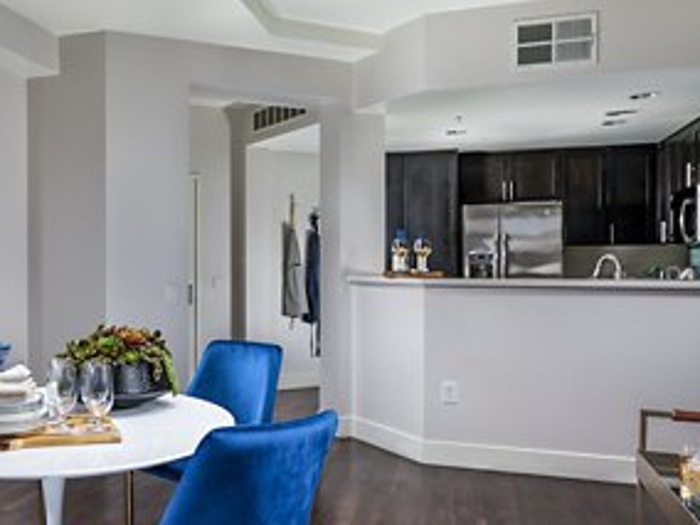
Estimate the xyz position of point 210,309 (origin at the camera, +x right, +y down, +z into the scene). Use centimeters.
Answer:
(-127, 43, 673)

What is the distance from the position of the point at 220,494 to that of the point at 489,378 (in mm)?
3221

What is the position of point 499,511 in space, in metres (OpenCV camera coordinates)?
(0.69, 1.20, 3.77)

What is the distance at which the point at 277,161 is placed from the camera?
7280 mm

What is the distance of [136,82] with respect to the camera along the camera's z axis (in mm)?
4345

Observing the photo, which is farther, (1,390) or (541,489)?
(541,489)

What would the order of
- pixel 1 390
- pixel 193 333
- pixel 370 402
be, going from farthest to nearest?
pixel 193 333 > pixel 370 402 > pixel 1 390

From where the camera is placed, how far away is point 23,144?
4271 millimetres

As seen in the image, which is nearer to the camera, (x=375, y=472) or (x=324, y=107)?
(x=375, y=472)

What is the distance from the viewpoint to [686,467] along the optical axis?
2043 millimetres

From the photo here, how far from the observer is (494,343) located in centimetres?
453

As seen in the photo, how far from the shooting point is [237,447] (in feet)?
4.81

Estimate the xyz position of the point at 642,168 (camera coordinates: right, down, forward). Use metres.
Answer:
(2.60, -0.84, 7.64)

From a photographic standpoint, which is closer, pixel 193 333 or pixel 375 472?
pixel 375 472

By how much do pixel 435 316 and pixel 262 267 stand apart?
9.43 ft

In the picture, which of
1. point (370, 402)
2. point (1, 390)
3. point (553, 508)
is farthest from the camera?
point (370, 402)

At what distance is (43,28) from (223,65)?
111 cm

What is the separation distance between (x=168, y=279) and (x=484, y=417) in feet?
6.59

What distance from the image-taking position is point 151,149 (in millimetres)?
4384

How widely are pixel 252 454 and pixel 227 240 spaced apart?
218 inches

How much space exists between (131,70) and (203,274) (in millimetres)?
2644

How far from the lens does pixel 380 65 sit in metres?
5.01

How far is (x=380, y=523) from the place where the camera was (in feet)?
11.5
